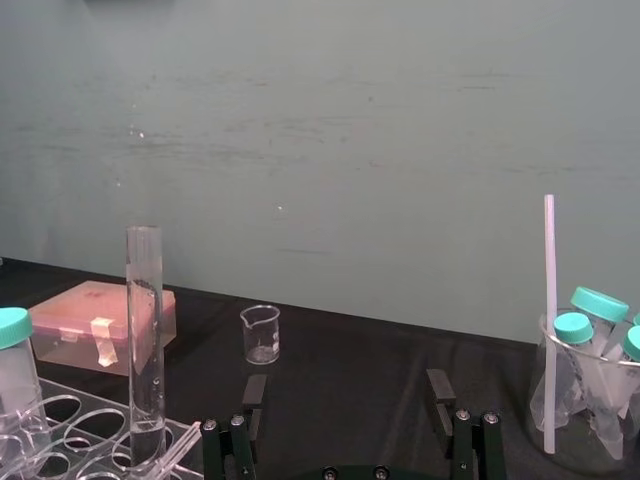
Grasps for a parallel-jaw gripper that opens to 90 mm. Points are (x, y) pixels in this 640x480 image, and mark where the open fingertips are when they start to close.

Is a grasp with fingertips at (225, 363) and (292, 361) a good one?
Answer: No

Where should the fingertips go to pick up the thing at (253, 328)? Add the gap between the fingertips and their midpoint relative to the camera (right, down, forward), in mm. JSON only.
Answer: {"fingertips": [[229, 347], [292, 345]], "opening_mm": 63, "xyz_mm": [-63, 101, 396]}

